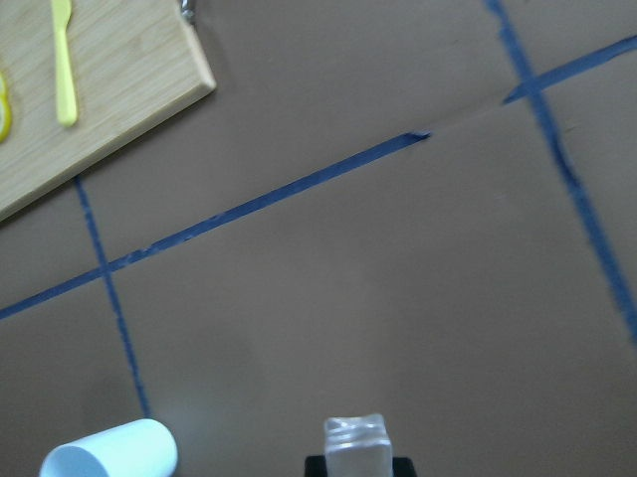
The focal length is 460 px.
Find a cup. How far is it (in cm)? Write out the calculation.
Pixel: (137, 447)
Endpoints: (57, 447), (176, 447)
Size in pixels = 176 - 57 = 119 px
Real size ≈ 9.6 cm
Depth = focal length × real size / size in pixels = 460 × 9.6 / 119 = 37.1 cm
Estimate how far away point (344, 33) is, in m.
0.358
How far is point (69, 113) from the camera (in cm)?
42.0
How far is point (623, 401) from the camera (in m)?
0.294
